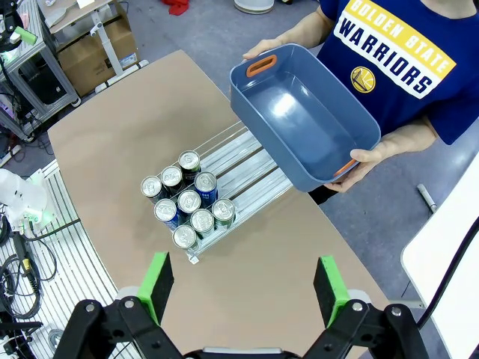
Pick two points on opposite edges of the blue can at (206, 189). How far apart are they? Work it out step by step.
True size ≈ 4.6 cm
Edges: (196, 190), (216, 189)
Apparent size = √((216 - 196)² + (190 - 189)²) = 20 px
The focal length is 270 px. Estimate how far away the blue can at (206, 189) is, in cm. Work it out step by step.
Depth = focal length · true size / apparent size = 270 · 4.6 / 20 = 62.1 cm
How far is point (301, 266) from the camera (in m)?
0.70
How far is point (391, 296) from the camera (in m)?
1.53
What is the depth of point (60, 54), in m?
1.57
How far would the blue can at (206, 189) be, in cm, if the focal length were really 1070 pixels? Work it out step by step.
Depth = focal length · true size / apparent size = 1070 · 4.6 / 20 = 246.1 cm
